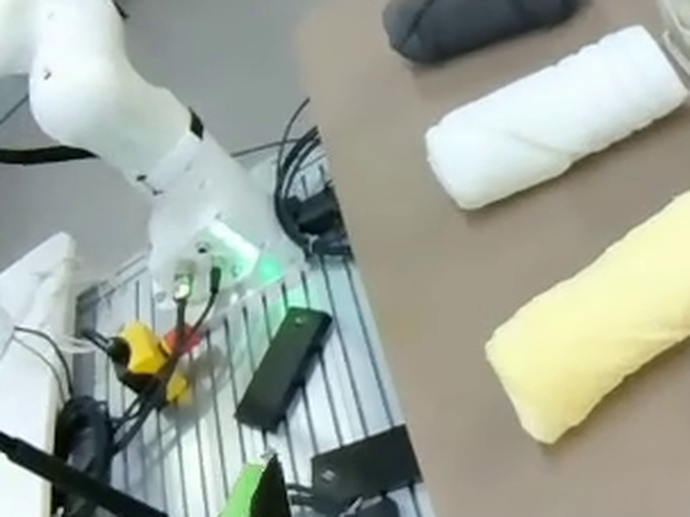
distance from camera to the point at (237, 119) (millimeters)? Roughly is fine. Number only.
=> 2876
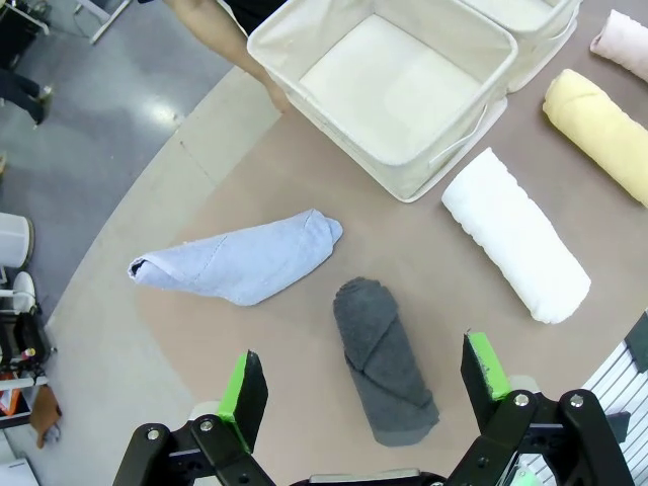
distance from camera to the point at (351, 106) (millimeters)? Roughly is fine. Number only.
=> 514
